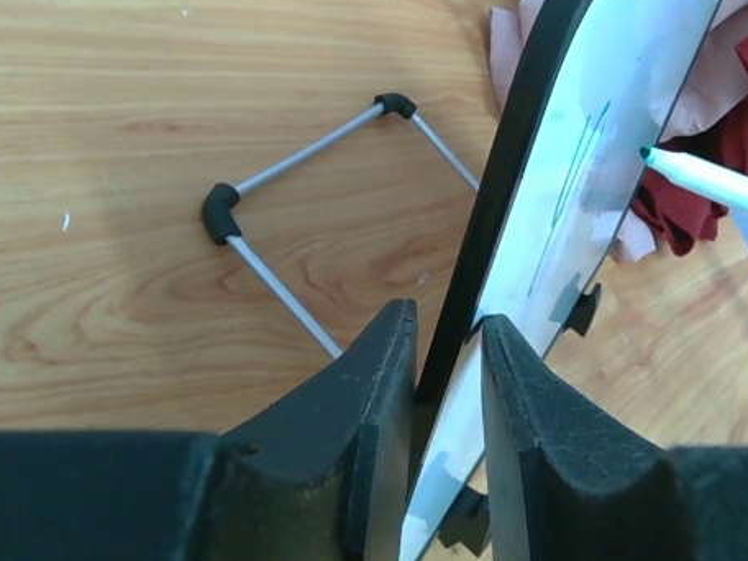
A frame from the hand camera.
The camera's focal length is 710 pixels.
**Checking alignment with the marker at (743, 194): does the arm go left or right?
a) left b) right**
b)

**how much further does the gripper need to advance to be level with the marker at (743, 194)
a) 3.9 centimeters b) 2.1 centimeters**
a)

